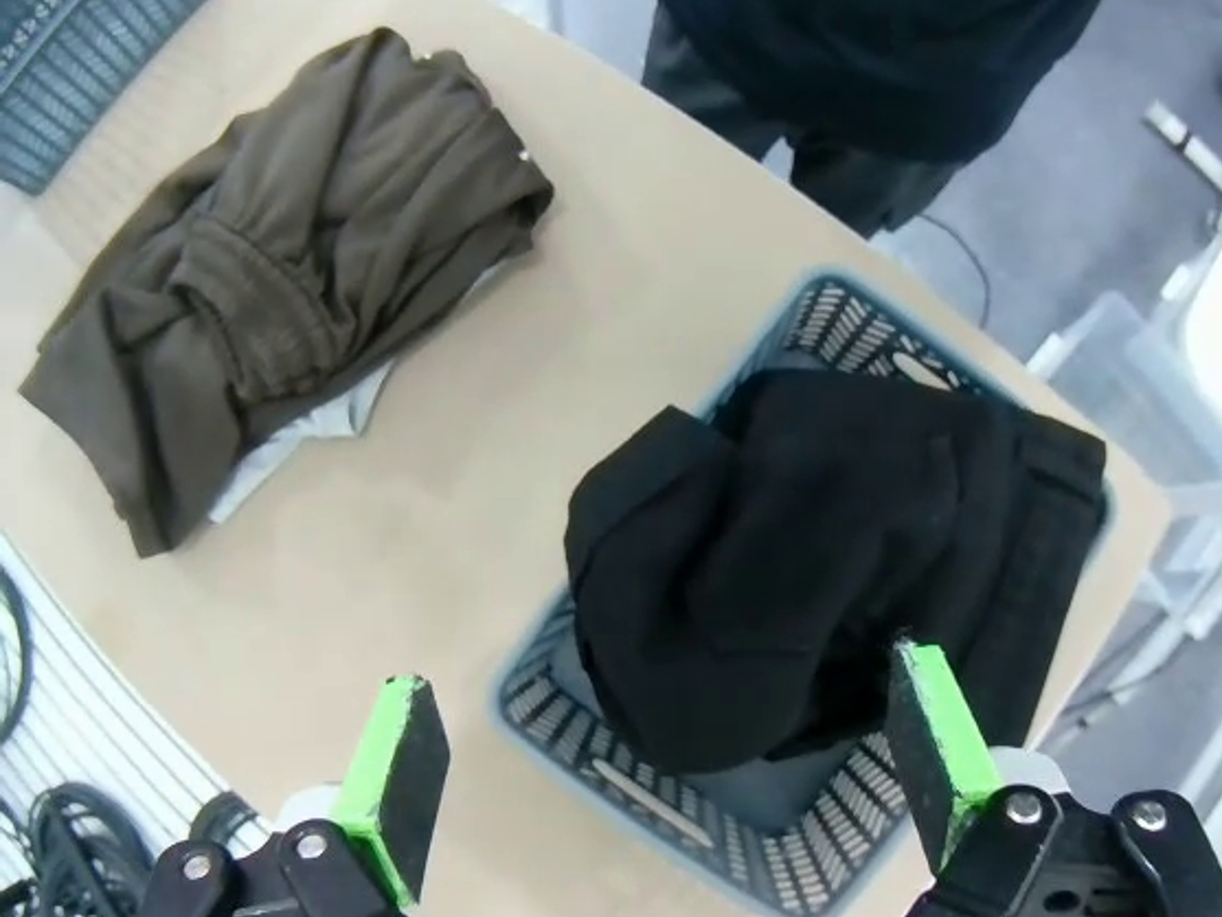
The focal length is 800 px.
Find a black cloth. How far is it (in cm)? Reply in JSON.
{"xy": [753, 556], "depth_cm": 35.7}
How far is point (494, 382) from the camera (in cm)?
52.1
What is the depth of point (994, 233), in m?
1.49
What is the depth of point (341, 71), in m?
0.44
